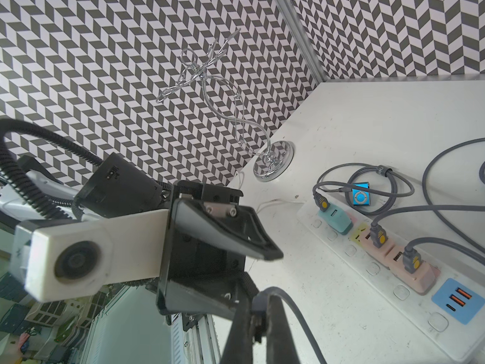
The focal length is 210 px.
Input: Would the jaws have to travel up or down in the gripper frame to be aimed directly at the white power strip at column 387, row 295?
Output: down
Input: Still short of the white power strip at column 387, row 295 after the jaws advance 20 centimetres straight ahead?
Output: nope
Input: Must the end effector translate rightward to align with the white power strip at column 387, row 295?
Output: yep
